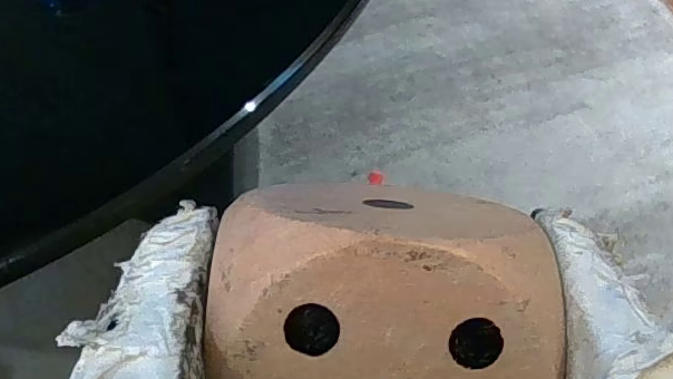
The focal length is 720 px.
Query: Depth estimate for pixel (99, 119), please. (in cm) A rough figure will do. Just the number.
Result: 41
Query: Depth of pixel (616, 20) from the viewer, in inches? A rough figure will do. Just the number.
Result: 42
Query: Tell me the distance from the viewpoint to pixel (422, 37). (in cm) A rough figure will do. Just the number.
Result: 103
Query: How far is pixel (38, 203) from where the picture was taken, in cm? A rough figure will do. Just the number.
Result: 37
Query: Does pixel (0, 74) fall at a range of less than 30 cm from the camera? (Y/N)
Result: N
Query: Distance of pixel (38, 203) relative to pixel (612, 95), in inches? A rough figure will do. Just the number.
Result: 32
